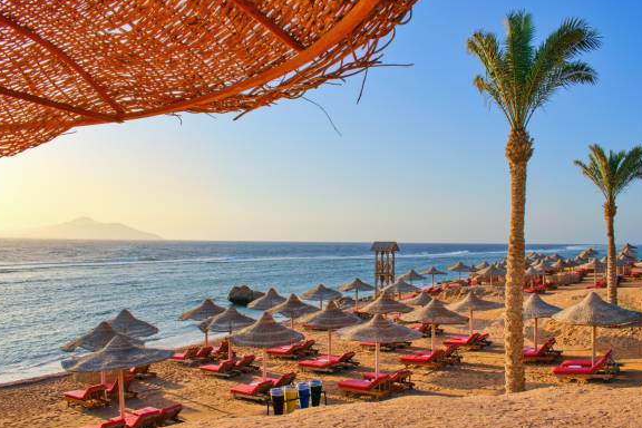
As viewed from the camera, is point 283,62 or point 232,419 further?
point 232,419

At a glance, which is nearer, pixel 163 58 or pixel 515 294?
pixel 163 58

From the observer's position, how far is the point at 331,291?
85.8 ft

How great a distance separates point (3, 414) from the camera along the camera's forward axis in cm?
1325

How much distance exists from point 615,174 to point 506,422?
689 inches

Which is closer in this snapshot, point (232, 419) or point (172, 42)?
point (172, 42)

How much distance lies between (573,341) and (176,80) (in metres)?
19.2

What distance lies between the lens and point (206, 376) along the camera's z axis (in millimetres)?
15707

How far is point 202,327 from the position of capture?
17.9 m

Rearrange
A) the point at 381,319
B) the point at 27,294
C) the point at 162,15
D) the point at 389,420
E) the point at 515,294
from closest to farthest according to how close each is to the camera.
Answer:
the point at 162,15
the point at 389,420
the point at 515,294
the point at 381,319
the point at 27,294

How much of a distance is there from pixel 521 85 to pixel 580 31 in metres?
1.67

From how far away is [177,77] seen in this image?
2030 millimetres

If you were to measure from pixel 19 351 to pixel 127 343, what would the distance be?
570 inches

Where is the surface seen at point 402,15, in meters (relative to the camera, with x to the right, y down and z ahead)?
(0.24, -0.59, 1.47)

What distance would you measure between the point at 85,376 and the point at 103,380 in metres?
2.07

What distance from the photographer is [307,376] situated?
49.8 ft

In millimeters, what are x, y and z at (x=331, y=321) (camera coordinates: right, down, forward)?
(338, 3423, 15708)

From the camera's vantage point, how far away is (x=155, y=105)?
2.24 m

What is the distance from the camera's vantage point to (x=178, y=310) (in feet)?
112

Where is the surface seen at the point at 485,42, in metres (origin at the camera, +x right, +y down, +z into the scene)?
(3.90, -4.05, 11.69)

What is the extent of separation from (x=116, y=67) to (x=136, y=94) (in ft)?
0.52

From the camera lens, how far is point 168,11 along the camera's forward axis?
1.75 meters

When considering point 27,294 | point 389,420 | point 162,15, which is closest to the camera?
point 162,15
